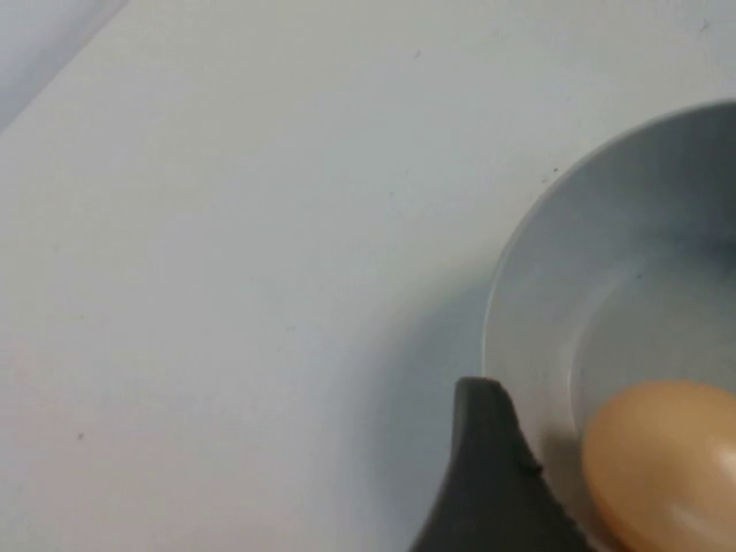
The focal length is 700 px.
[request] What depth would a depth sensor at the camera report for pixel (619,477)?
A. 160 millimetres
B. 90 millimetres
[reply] A. 160 millimetres
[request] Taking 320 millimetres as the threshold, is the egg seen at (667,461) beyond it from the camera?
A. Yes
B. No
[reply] B. No
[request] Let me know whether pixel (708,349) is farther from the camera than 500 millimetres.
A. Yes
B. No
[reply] B. No
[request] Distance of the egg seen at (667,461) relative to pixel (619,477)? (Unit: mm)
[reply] 11 millimetres
